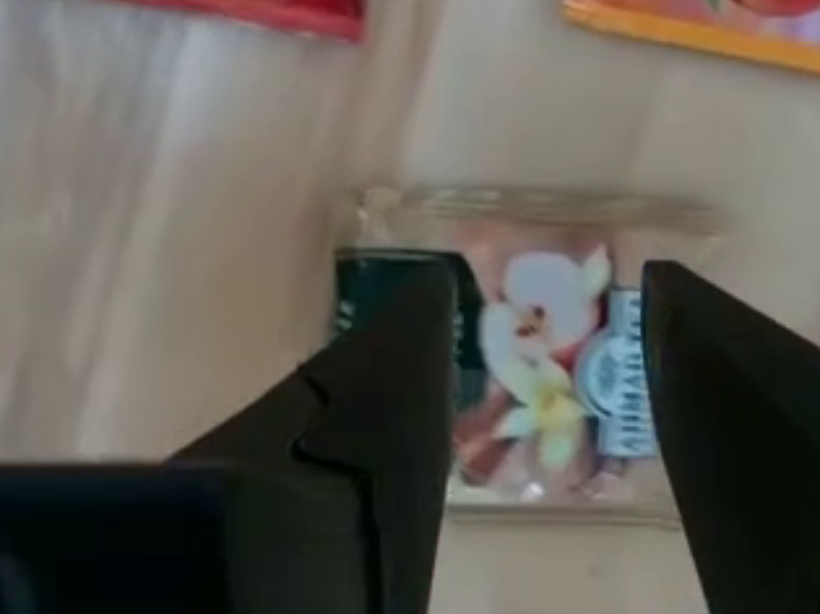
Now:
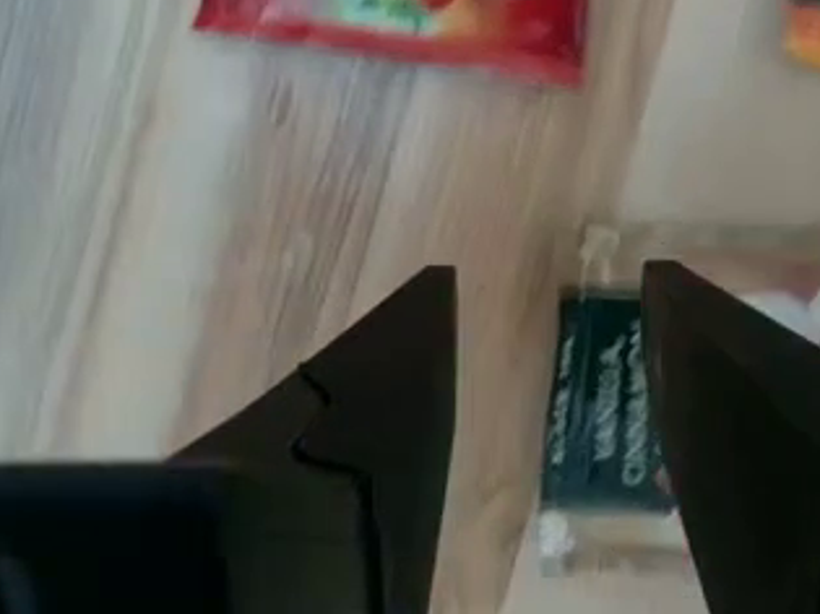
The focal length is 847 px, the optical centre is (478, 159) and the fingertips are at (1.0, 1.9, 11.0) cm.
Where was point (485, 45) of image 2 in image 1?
out of view
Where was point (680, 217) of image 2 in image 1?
[460, 178]
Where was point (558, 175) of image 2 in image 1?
[337, 134]
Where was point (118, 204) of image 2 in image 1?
out of view
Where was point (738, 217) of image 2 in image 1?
[515, 178]
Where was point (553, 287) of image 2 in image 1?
[330, 249]
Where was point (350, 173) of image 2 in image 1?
[115, 128]
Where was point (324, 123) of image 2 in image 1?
[85, 75]
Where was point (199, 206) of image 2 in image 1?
out of view
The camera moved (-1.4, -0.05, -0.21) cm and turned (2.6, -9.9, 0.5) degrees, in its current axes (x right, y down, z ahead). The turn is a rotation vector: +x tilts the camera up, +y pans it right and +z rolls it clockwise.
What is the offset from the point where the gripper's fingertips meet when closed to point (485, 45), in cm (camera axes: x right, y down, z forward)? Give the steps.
Same point in image 1: out of view, so can't triangulate
Estimated depth ≈ 15.9 cm
Right of the camera = (x − centre x) × depth ÷ focal length = (485 − 478) × 15.9 ÷ 847 = 0.1 cm
Down from the camera = (y − centre y) × depth ÷ focal length = (45 − 159) × 15.9 ÷ 847 = -2.1 cm
Offset = (right, down, depth) − fingertips = (0.1, -2.1, 15.9) − (1.0, 1.9, 11.0) = (-0.9, -4.0, 4.9) cm
Between the fingers? no
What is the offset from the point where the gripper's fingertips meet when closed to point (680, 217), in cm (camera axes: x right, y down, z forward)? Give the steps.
Same point in image 1: (460, 178)
Lens distortion: small
Corrected for the turn = (460, 178) rotated by (-2.6, 9.9, -0.5) degrees = (608, 217)
Disparity in x = 608 − 680 = -72 px
Pixels from centre = 608 − 478 = 130 px
Depth = (focal length × move right − pixels from centre × move ahead) ÷ disparity = (847 × (-1.4) − 130 × (-0.21)) ÷ (-72) = (-1185.8 − (-27.3)) ÷ (-72) = -1158.5 ÷ (-72) = 16.1 cm
Right of the camera = (x − centre x) × depth ÷ focal length = (680 − 478) × 16.1 ÷ 847 = 3.8 cm
Down from the camera = (y − centre y) × depth ÷ focal length = (217 − 159) × 16.1 ÷ 847 = 1.1 cm
Offset = (right, down, depth) − fingertips = (3.8, 1.1, 16.1) − (1.0, 1.9, 11.0) = (2.8, -0.8, 5.1) cm
Between the fingers? no
